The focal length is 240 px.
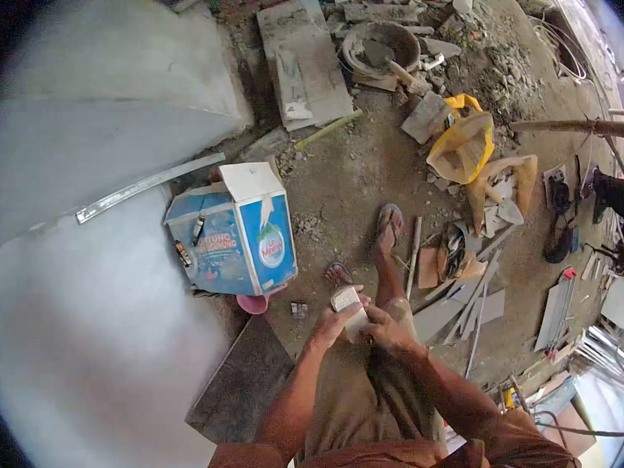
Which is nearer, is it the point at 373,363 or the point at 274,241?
the point at 373,363

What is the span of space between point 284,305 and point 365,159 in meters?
0.76

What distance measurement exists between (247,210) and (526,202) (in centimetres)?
116.0

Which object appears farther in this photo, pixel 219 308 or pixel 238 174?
pixel 219 308

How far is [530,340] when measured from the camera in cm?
98.3

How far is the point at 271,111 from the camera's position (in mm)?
855

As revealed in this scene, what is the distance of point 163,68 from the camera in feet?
1.07

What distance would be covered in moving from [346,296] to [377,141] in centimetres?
61.5

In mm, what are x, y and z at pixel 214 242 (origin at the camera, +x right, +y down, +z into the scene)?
(-309, 24, 714)

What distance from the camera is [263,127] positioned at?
89.2 centimetres

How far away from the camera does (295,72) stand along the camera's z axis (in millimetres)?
727

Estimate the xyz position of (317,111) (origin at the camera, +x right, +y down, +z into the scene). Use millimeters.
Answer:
(16, -443, 792)

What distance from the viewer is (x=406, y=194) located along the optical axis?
88.0 cm

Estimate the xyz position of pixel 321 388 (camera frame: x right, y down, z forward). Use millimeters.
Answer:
(17, 346, 461)

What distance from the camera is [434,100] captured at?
0.68m

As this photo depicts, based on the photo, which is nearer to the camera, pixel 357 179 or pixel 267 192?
pixel 267 192

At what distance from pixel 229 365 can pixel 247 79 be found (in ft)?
3.87

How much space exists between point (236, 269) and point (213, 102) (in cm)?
48.8

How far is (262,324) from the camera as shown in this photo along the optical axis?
1.11 metres

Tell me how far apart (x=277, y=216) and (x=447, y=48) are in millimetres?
940

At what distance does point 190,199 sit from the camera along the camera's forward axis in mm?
781
